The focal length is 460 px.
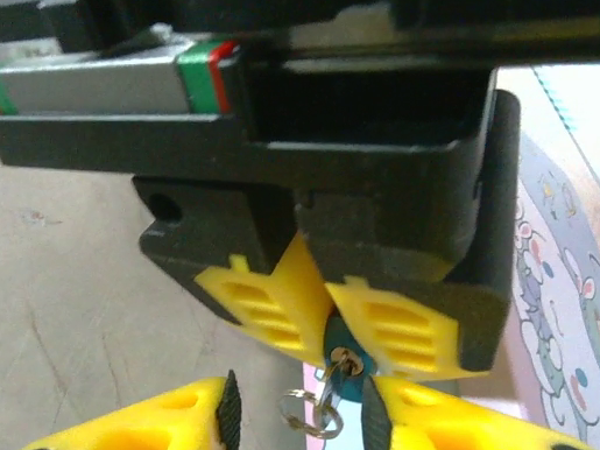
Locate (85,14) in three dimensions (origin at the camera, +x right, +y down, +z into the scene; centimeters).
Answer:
(-2.4, -2.4, 5.1)

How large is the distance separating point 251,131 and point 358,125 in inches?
0.47

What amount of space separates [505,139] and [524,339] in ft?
0.211

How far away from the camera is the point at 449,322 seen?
0.068 m

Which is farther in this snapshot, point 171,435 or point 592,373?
point 592,373

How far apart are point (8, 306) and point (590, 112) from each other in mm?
579

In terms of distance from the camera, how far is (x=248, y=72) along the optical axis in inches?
1.88

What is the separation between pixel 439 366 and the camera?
8.9 centimetres

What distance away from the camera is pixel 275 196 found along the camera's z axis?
0.070 meters

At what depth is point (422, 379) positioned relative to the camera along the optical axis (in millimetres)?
99

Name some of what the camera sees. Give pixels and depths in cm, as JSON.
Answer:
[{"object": "key", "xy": [330, 393], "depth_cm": 10.1}]

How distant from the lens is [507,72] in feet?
1.559

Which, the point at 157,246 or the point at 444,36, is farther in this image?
the point at 157,246

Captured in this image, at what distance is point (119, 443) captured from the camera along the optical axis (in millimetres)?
70

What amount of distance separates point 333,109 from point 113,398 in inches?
4.99

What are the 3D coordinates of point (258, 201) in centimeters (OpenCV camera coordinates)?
(-0.6, -0.3, 6.6)

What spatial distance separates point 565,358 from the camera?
135 mm

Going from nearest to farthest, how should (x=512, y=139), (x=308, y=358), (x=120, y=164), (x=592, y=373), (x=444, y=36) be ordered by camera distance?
(x=444, y=36)
(x=120, y=164)
(x=512, y=139)
(x=308, y=358)
(x=592, y=373)
